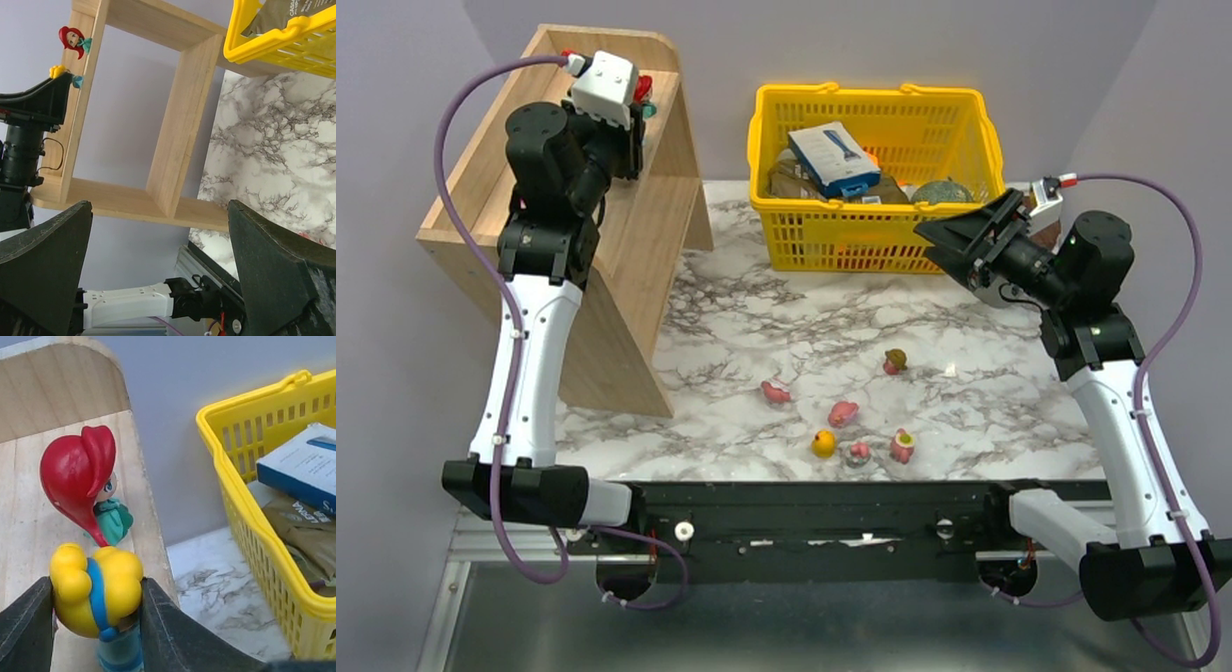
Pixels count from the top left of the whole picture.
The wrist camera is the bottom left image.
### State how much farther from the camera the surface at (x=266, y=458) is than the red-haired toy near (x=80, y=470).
0.410 m.

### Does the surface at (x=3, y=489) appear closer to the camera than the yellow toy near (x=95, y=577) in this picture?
No.

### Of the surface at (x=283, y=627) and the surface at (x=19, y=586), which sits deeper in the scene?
The surface at (x=283, y=627).

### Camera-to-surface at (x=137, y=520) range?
0.204 m.

